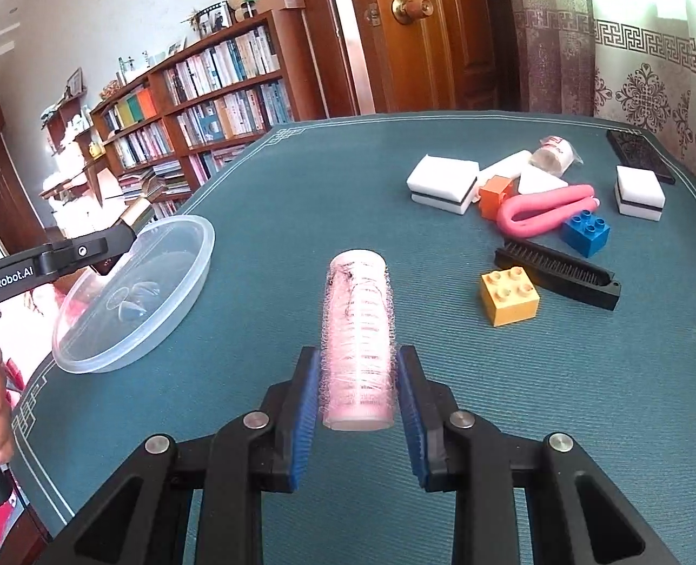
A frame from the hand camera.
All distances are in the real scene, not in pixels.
distance the spot at pixel (240, 143) and the spot at pixel (273, 52)
49.1 cm
The spot at pixel (452, 163) closer than the spot at pixel (235, 438)? Answer yes or no.
No
Of the spot at pixel (111, 218) and the spot at pixel (240, 143), which sits deeper in the scene?
The spot at pixel (111, 218)
The spot at pixel (453, 201) is further than the spot at pixel (369, 403) by how much?
18.1 cm
Please compute the straight-line distance between the spot at pixel (235, 438) and the spot at pixel (369, 403).
4.8 cm
